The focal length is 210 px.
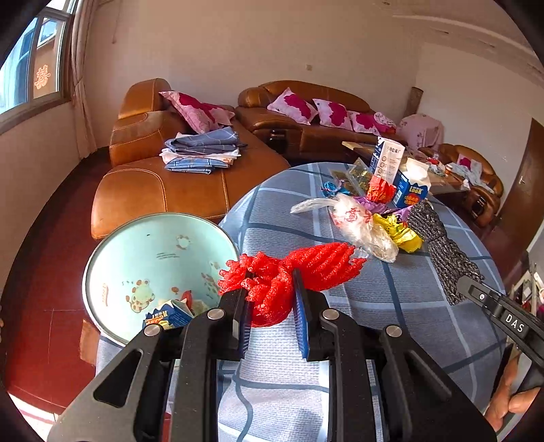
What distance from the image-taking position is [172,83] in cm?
181.1

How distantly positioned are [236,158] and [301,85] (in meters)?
1.921

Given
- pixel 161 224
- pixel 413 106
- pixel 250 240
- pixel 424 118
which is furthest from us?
pixel 413 106

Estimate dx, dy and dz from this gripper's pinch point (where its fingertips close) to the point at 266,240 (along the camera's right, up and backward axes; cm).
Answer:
(-0.8, 1.4, -13.4)

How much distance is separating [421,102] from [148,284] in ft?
16.196

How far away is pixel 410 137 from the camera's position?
9.199 feet

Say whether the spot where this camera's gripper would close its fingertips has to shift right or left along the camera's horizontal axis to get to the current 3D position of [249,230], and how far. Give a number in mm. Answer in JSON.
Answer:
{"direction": "left", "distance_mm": 31}

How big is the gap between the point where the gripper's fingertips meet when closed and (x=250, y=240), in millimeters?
136

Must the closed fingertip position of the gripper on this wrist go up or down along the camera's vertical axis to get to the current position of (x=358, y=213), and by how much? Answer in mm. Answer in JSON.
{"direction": "up", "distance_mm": 49}

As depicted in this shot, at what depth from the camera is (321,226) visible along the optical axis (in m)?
0.312

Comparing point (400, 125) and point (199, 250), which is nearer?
point (199, 250)

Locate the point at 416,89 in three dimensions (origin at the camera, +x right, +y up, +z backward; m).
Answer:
(2.960, 2.741, -2.875)

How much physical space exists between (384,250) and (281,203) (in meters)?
0.172

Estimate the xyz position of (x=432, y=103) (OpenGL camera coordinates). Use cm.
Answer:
(314.3, 236.4, -269.8)

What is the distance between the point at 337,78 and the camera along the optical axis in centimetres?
242.3

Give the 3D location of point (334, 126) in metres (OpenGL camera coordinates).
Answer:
(0.716, 1.113, -2.162)

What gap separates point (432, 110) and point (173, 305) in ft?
15.534

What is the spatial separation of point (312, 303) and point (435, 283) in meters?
0.284

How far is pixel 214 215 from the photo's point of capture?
79.7cm

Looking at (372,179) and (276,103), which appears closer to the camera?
(372,179)

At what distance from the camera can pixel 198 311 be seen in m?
0.367

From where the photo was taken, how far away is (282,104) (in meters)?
1.952

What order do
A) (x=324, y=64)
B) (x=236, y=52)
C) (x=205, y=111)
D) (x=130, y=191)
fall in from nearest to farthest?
1. (x=130, y=191)
2. (x=205, y=111)
3. (x=236, y=52)
4. (x=324, y=64)

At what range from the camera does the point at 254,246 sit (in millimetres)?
255

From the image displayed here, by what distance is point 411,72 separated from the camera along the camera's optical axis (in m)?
2.622

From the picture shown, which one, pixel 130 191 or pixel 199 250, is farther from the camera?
pixel 130 191

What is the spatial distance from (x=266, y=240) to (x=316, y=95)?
262.1 centimetres
